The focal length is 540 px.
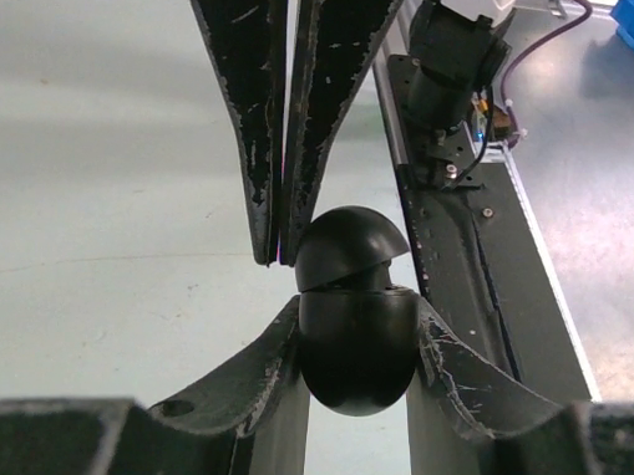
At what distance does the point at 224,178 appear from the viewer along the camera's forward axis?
49.0cm

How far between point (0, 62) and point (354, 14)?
21.78 inches

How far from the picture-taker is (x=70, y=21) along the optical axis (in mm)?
584

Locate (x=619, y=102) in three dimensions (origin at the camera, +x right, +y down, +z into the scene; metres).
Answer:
(0.383, -0.172, 0.645)

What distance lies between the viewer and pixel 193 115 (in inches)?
20.93

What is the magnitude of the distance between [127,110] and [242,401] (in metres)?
0.494

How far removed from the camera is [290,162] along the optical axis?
0.114m

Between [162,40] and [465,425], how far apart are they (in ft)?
1.978

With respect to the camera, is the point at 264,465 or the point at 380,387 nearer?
the point at 264,465

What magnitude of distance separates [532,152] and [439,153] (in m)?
0.124

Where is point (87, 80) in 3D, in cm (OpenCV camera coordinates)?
(-21.9, -15.2, 53.8)

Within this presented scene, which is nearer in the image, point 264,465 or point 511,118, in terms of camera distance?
point 264,465

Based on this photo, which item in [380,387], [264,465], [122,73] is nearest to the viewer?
[264,465]

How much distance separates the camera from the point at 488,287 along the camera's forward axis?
1.491ft

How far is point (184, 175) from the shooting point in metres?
0.487

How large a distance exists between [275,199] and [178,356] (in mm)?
299

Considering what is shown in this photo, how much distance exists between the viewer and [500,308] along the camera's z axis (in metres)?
0.442

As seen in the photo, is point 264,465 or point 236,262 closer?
point 264,465

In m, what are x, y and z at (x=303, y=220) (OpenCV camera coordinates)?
(-0.003, -0.004, 0.125)

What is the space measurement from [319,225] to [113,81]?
0.495 metres

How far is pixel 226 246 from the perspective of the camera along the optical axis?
449mm

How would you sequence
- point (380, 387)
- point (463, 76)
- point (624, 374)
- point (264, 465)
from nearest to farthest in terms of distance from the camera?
point (264, 465) → point (380, 387) → point (624, 374) → point (463, 76)

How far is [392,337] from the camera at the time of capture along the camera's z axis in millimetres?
102
